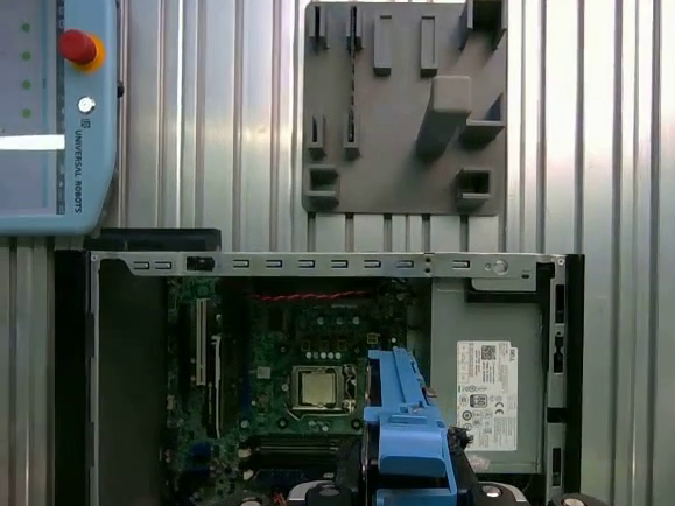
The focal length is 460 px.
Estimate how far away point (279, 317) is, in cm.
46.7
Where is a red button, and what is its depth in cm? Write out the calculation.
Pixel: (76, 44)
Edges: (78, 30), (78, 63)
Span in the image = 63 - 30 = 33 px
Actual span ≈ 2.9 cm
Distance = focal length × actual span / span in the image = 460 × 2.9 / 33 = 40.4 cm
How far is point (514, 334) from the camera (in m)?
0.323
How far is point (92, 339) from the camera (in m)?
0.316
